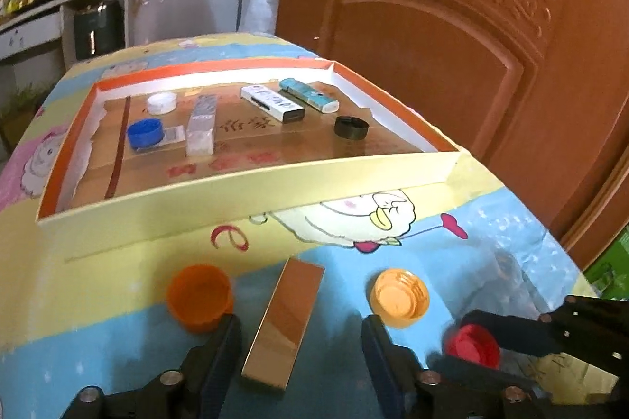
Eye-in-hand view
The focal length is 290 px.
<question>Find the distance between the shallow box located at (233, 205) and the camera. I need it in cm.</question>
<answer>Approximately 15.7 cm.</answer>
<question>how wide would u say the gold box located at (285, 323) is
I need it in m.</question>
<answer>Approximately 0.018 m.</answer>
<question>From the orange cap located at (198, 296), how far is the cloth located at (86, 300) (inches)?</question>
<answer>Approximately 2.5 in.</answer>
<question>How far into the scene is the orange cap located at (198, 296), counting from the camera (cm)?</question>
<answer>Approximately 12.7 cm.</answer>
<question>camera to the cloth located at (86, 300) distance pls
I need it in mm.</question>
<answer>Approximately 117 mm.</answer>
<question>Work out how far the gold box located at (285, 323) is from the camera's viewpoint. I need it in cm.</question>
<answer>Approximately 11.5 cm.</answer>
